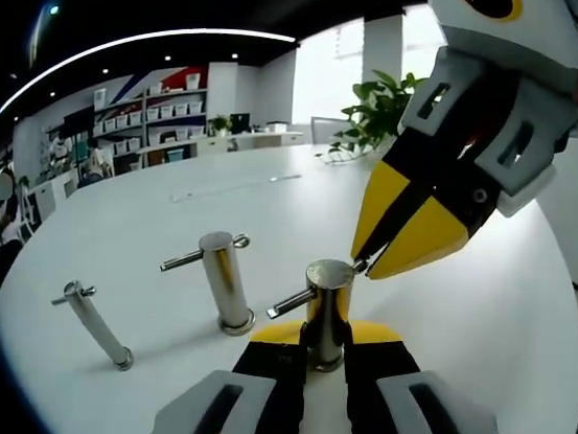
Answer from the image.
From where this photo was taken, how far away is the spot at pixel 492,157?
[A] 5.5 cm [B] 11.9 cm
[A]

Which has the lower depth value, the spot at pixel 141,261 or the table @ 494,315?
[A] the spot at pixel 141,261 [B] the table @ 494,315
[B]

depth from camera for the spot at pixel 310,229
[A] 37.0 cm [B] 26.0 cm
[B]

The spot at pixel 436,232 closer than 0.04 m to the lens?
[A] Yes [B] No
[B]

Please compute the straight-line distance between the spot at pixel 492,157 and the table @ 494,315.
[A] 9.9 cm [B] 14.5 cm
[B]

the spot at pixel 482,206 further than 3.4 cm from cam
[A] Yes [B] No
[A]

